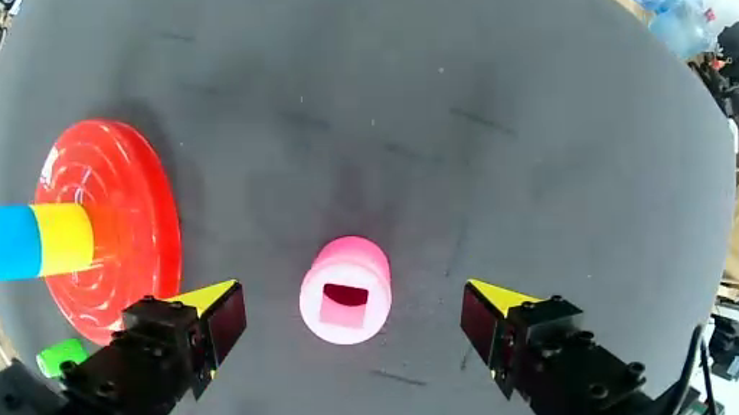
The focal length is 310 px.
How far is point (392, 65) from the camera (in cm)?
16.5
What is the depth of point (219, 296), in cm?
8.4
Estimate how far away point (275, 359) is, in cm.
15.5
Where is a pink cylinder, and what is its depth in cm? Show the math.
Position in the image: (346, 296)
Edges: (301, 290), (391, 290)
Apparent size = 391 - 301 = 90 px
Real size ≈ 3.2 cm
Depth = focal length * real size / apparent size = 310 * 3.2 / 90 = 11.0 cm
